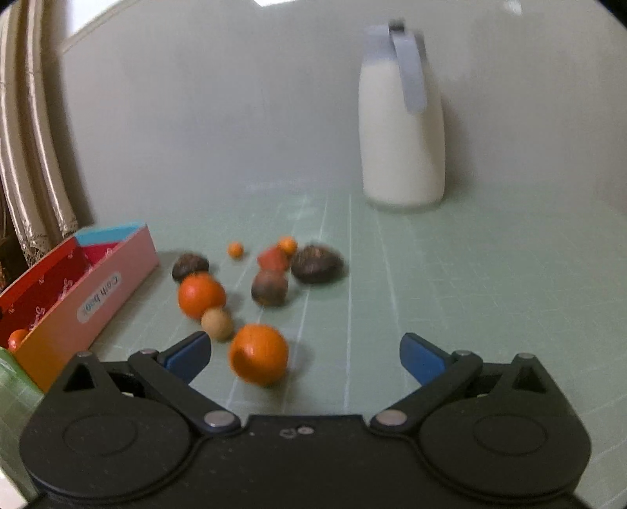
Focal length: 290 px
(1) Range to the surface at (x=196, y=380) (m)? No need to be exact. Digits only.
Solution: 0.18
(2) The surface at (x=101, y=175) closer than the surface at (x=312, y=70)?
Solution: no
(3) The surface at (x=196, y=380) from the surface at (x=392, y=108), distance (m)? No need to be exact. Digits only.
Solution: 0.36
